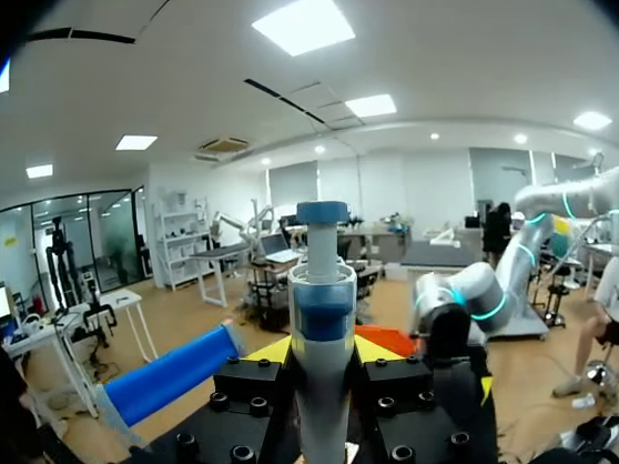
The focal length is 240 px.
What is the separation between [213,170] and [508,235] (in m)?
6.389

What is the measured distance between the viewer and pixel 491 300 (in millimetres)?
385

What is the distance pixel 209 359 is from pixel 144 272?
603.2 centimetres

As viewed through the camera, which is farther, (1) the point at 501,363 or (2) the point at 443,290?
(1) the point at 501,363

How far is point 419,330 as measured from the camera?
39.3 cm

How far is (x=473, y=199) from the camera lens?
13.781ft

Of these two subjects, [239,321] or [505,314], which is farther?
[239,321]

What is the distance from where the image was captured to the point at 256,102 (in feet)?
8.372

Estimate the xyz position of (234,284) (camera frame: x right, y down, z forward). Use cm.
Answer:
(-138.5, 95.1, 411.5)

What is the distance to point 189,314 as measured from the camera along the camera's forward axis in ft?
9.245

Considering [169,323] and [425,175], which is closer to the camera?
[169,323]

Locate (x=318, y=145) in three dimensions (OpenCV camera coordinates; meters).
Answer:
(0.175, -1.722, 4.498)

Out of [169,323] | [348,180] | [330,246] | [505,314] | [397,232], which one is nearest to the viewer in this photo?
[330,246]

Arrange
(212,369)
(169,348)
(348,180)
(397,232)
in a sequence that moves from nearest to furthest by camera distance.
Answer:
(212,369) < (169,348) < (397,232) < (348,180)

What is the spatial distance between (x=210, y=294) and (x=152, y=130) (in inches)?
108.80

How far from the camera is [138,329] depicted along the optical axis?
7.508 feet

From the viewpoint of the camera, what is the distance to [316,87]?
2303 millimetres

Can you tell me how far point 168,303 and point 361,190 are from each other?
15.150 feet

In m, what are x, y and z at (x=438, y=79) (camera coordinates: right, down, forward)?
(1.367, -1.710, 1.891)

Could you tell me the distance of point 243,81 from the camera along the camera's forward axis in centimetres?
199.8

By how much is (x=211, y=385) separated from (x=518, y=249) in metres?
1.993

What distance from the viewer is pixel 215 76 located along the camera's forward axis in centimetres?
178.6

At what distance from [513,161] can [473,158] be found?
1.034 m
